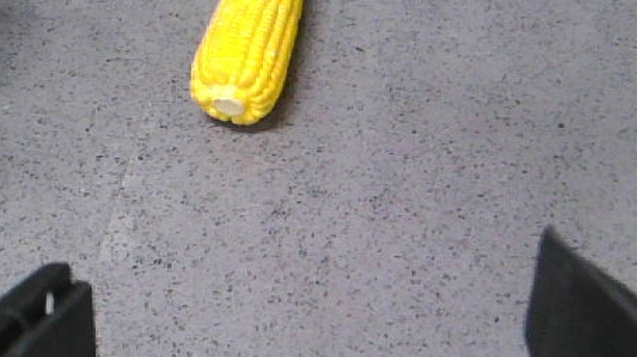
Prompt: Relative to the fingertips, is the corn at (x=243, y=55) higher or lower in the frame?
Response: higher

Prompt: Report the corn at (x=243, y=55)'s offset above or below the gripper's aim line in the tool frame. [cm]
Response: down 2.7

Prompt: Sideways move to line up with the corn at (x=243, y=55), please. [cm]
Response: left 3.1

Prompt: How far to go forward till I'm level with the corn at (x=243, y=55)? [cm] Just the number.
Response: 25.5

